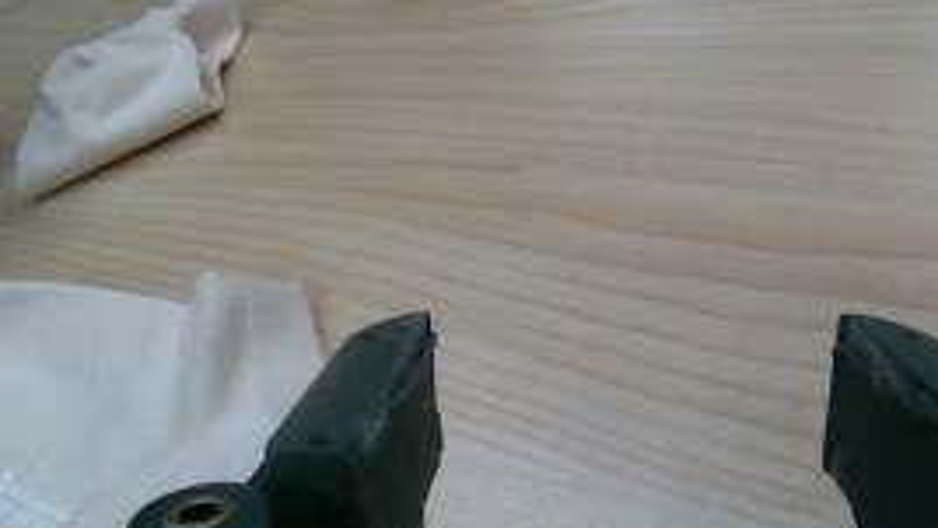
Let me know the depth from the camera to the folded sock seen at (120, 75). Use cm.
around 28.6 cm

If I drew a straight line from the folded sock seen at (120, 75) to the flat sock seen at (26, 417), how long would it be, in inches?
around 5.6 in

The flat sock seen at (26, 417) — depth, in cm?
around 21.3 cm

